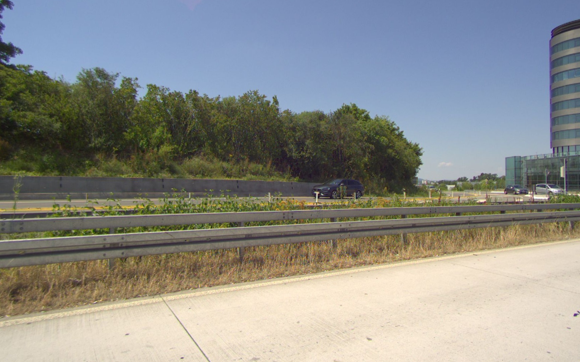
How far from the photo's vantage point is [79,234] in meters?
5.41

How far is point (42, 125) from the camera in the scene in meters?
17.4

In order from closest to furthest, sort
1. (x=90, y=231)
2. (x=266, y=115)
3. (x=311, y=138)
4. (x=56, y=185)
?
(x=90, y=231)
(x=56, y=185)
(x=266, y=115)
(x=311, y=138)

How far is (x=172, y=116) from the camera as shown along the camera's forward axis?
2366 cm

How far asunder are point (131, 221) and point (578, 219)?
15.0 metres

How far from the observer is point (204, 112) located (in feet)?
85.5

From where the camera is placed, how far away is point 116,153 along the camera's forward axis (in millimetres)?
20908

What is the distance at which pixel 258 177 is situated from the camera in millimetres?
24958

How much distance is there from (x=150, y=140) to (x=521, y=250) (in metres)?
19.7

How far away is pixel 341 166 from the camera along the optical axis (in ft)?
116

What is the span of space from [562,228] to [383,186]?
27.0 metres

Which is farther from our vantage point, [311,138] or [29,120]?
[311,138]

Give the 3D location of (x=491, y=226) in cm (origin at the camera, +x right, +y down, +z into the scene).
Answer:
(544, 119, 978)

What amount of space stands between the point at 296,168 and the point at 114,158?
15.2 m

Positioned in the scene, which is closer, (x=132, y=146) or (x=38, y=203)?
(x=38, y=203)

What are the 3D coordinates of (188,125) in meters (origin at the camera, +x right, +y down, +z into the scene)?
(-6.96, -3.63, 23.87)

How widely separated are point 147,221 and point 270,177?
68.5 feet

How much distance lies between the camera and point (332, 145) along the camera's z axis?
34351mm

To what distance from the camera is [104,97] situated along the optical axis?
2179 centimetres

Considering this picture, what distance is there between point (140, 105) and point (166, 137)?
129 inches

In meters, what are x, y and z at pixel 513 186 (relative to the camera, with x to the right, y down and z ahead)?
(33.49, 0.78, 54.29)

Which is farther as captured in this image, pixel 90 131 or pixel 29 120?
pixel 90 131

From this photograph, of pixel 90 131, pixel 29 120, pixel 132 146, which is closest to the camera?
pixel 29 120
